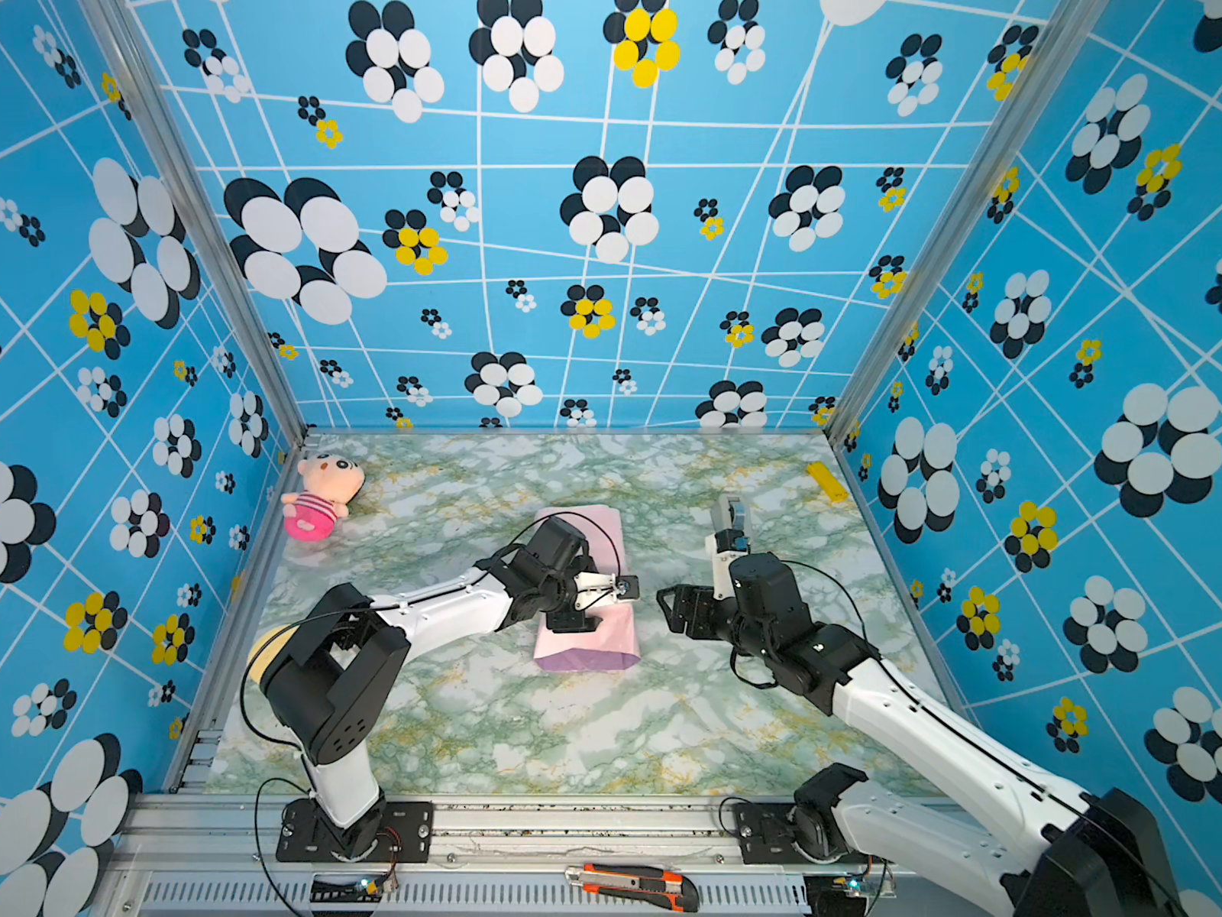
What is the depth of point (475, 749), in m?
0.826
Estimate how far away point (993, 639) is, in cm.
84.6
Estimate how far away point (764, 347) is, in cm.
111.3
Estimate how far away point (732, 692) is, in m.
0.875
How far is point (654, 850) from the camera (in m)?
0.744
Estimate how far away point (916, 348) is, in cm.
101.5
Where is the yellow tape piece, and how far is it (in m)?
(832, 487), 1.116 m
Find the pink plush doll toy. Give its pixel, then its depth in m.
(329, 483), 1.056 m
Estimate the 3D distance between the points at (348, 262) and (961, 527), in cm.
111.8
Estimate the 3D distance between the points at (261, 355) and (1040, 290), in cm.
125.4
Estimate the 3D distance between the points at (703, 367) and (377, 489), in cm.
70.5
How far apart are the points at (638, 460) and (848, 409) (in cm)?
46.3
